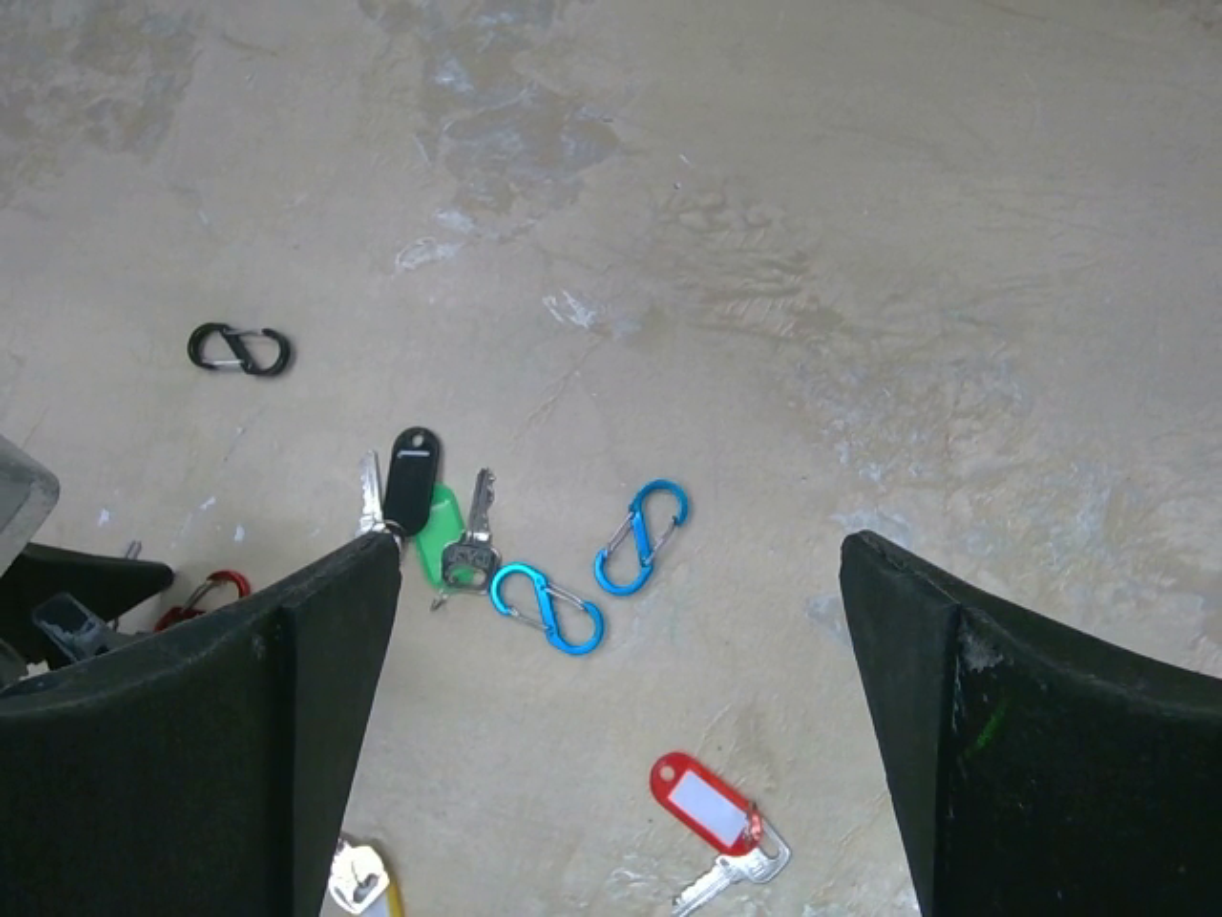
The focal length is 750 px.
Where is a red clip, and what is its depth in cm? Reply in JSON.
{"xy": [218, 577], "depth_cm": 33.6}
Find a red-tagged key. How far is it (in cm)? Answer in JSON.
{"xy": [690, 791], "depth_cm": 29.7}
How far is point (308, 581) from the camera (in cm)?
11.4
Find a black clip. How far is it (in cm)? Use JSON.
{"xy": [210, 329], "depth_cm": 35.1}
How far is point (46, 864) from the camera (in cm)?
6.3
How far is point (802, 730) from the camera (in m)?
0.296
